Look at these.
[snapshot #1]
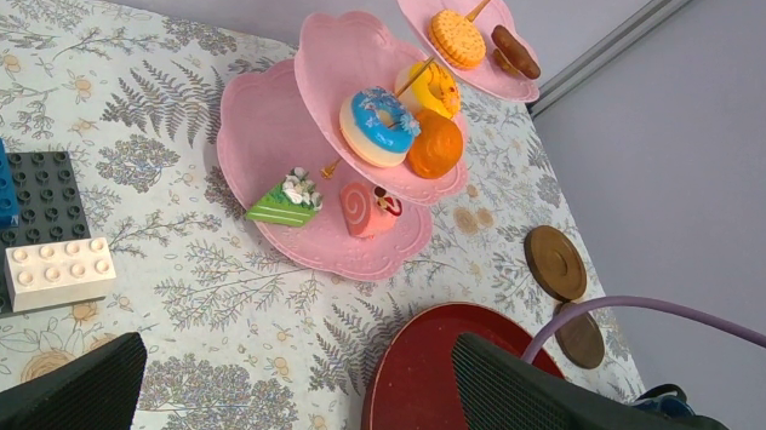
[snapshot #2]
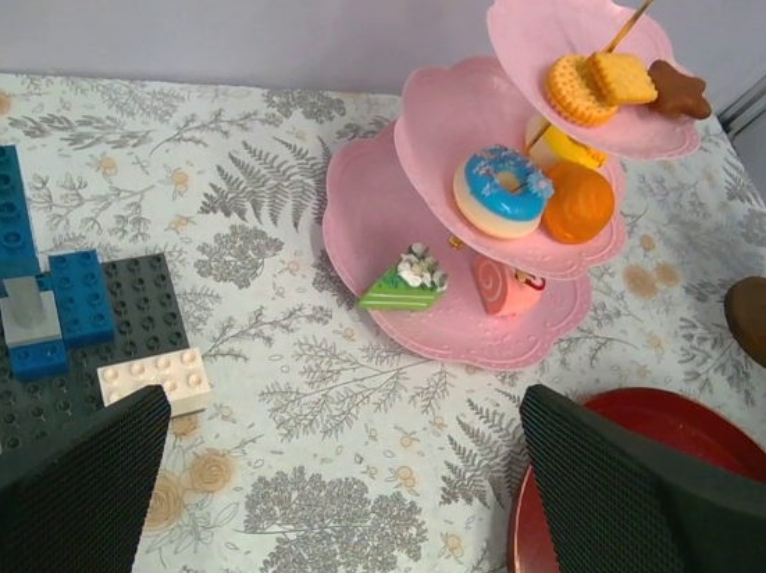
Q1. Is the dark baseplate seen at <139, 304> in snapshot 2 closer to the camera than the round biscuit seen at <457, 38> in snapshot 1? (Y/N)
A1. N

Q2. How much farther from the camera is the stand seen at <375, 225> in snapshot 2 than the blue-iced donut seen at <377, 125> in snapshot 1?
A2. 11.0 cm

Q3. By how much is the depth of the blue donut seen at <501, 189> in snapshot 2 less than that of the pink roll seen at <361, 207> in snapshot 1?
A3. 12.3 cm

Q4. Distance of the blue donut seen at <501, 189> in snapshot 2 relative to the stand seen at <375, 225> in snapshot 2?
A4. 15.0 cm

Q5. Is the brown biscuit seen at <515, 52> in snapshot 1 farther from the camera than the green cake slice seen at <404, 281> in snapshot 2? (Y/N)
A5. N

